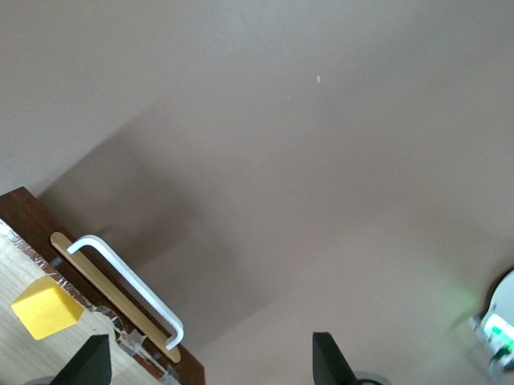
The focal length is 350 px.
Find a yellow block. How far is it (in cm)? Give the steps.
Location: (45, 308)
Endpoints: (25, 291), (64, 328)
Size in pixels = sqrt((64 - 25)**2 + (328 - 291)**2) = 54 px
Physical size ~ 5.7 cm
Depth = focal length * physical size / size in pixels = 350 * 5.7 / 54 = 36.9 cm
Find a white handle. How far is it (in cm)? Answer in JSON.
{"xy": [86, 240], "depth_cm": 35.9}
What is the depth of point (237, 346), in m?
0.590
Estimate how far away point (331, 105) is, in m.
0.466
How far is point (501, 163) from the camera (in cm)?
51.0
